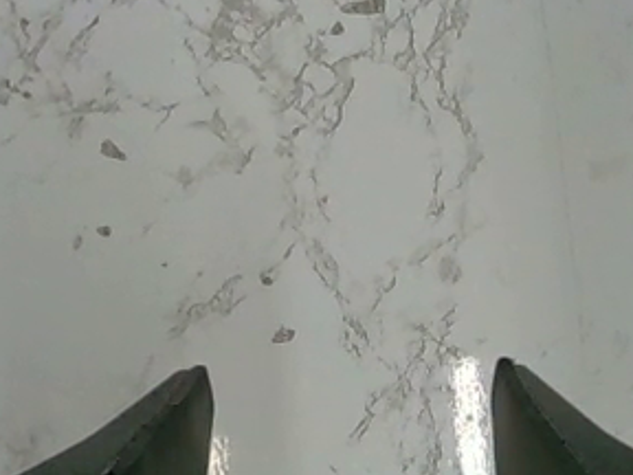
Query: Work out which of the spot at (467, 91) and the spot at (106, 282) is closer to the camera.
Result: The spot at (106, 282).
Query: Work out which of the spot at (82, 71) and the spot at (572, 337) is closer to the camera.
Result: The spot at (82, 71).
Query: I want to know how far the spot at (295, 159) is from the camera.
Result: About 15.4 inches.
Query: The spot at (273, 23) — depth?
Result: About 15.7 inches.
Query: Where along the depth axis is the spot at (240, 126), counting from the camera?
Result: About 15.0 inches.
